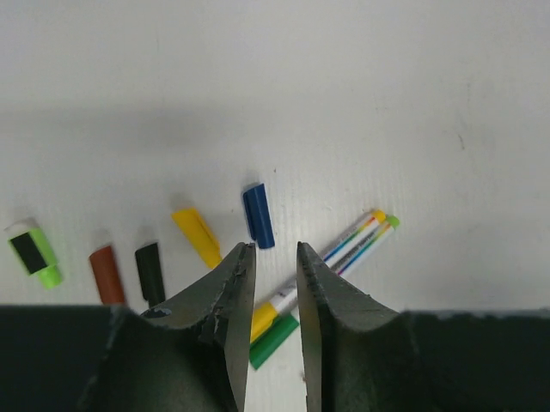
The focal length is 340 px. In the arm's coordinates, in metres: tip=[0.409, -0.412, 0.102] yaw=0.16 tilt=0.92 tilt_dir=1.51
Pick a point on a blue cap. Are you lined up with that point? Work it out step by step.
Blue cap: at (254, 199)
Spot straight below the gripper: (245, 238)
Gap right in the picture ≈ 0.004 m
Gap up in the picture ≈ 0.026 m
Picture right, in the arm's axes = (cos(yaw), sin(yaw)) = (cos(0.16), sin(0.16)) = (0.987, 0.159)
Picture up, in the arm's axes = (-sin(yaw), cos(yaw)) = (-0.159, 0.987)
Move = gap right × picture right + gap up × picture up = 0.004 × (0.987, 0.159) + 0.026 × (-0.159, 0.987) = (0.000, 0.026) m
New position = tip + move = (0.409, -0.412) + (0.000, 0.026) = (0.409, -0.386) m
Length of the move = √(0.000² + 0.026²) = 0.026 m
Lined up (within 0.02 m)? 0.026 ≥ 0.02, so no
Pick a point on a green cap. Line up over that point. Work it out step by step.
Green cap: at (50, 275)
Spot straight below the gripper: (245, 238)
Gap right in the picture ≈ -0.113 m
Gap up in the picture ≈ -0.019 m
Picture right, in the arm's axes = (cos(yaw), sin(yaw)) = (cos(0.16), sin(0.16)) = (0.987, 0.159)
Picture up, in the arm's axes = (-sin(yaw), cos(yaw)) = (-0.159, 0.987)
Move = gap right × picture right + gap up × picture up = -0.113 × (0.987, 0.159) + (-0.019) × (-0.159, 0.987) = (-0.109, -0.037) m
New position = tip + move = (0.409, -0.412) + (-0.109, -0.037) = (0.300, -0.449) m
Length of the move = √((-0.109)² + (-0.037)²) = 0.115 m
Already lined up (within 0.02 m)? 0.115 ≥ 0.02, so no
